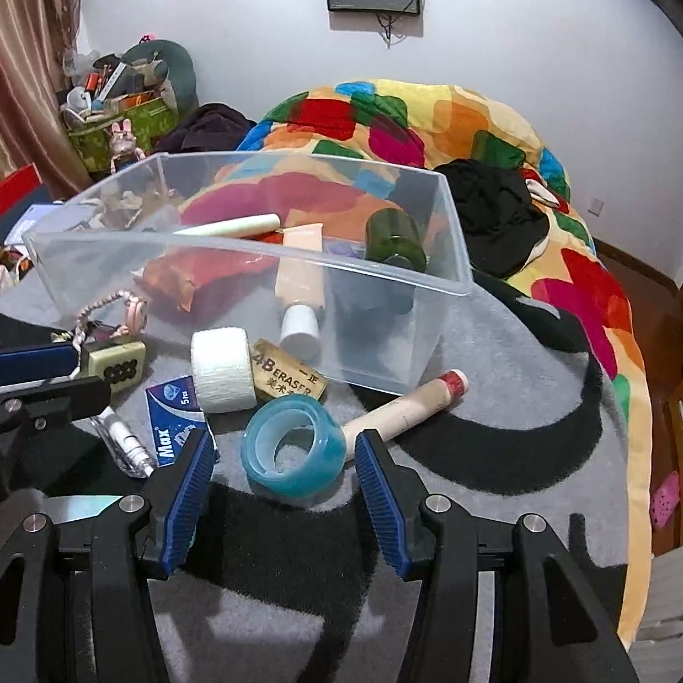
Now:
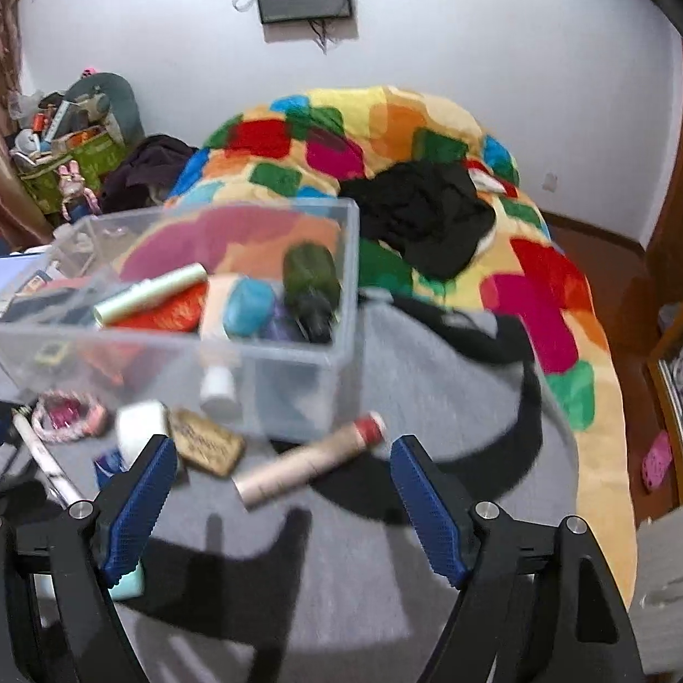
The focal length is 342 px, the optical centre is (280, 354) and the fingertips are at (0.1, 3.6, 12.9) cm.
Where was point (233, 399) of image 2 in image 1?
[316, 339]
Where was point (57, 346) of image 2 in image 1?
[114, 270]
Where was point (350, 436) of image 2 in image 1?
[438, 391]
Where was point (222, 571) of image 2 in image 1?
[293, 526]
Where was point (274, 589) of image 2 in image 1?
[350, 550]
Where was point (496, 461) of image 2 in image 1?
[562, 438]
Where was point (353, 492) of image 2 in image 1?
[438, 450]
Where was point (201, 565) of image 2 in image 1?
[269, 517]
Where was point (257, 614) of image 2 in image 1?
[329, 578]
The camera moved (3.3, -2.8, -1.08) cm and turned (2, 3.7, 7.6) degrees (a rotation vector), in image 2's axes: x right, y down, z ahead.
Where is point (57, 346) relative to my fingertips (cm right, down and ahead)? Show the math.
In image 1: (114, 270)
Lens distortion: too large to triangulate
Depth ~ 16.4 cm
Right of the camera ~ -12.6 cm
Down from the camera ~ -0.5 cm
Offset = (right, down, depth) - fingertips = (-12.6, -0.5, 16.4) - (0.1, 3.6, 12.9) = (-12.7, -4.1, 3.5) cm
Between the fingers? no
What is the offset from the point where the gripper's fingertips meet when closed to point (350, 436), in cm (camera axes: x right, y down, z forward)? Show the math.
In image 1: (438, 391)
Lens distortion: too large to triangulate
Depth ~ 16.6 cm
Right of the camera ~ 3.5 cm
Down from the camera ~ 4.1 cm
Offset = (right, down, depth) - fingertips = (3.5, 4.1, 16.6) - (0.1, 3.6, 12.9) = (3.4, 0.5, 3.7) cm
Between the fingers? no
